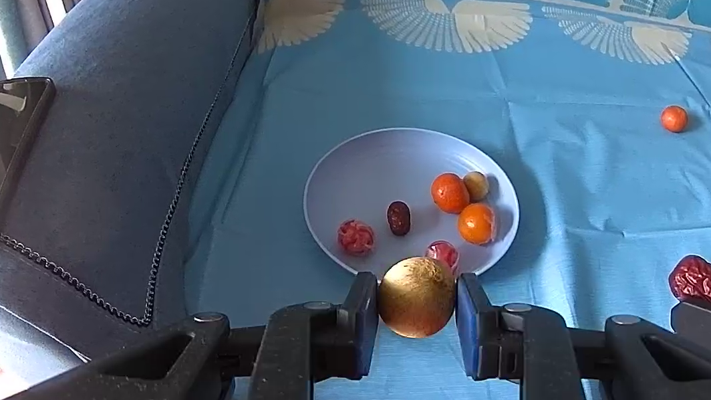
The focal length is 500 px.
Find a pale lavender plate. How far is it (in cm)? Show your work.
Position in the image: (375, 168)
Edge pixels: (304, 206), (516, 197)
Apparent size = √((516 - 304)² + (206 - 197)²) = 212 px
Actual size ≈ 19.6 cm
Depth = focal length × actual size / apparent size = 500 × 19.6 / 212 = 46.2 cm
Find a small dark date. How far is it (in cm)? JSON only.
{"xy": [398, 217], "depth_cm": 43.5}
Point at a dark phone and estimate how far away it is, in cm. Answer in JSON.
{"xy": [1, 105], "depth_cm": 27.2}
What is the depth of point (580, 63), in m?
0.684
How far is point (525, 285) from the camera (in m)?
0.415
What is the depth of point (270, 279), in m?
0.387
